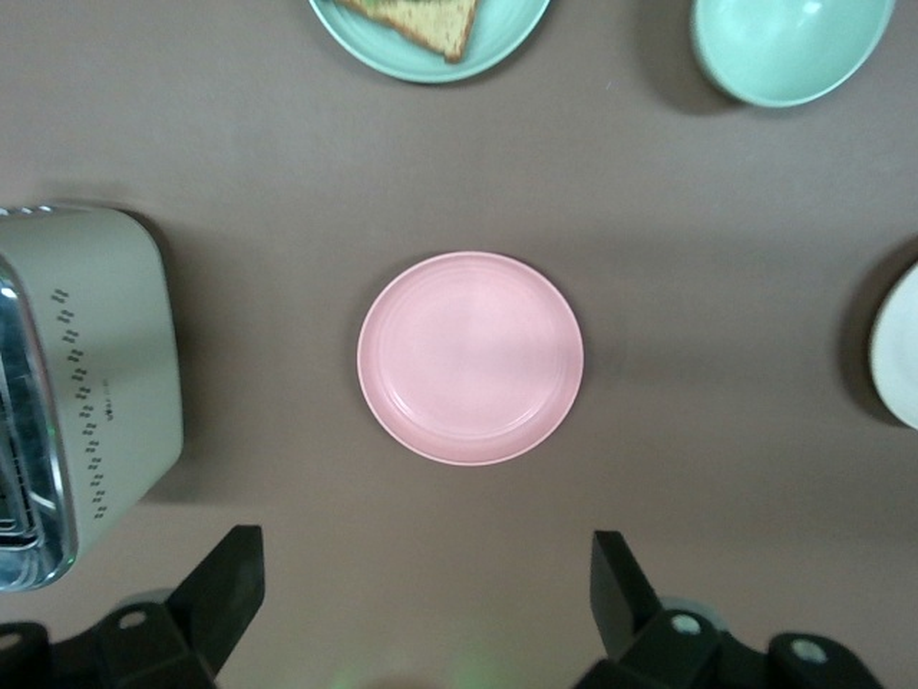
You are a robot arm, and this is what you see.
Q: from the fingertips, is the toaster located at <91, 395> under 18 cm away
Options: No | Yes
A: No
Q: How far is the pink plate located at <469, 352> from the end of the gripper fingers?
Options: 35.2 cm | 4.4 cm | 17.6 cm | 8.8 cm
A: 35.2 cm
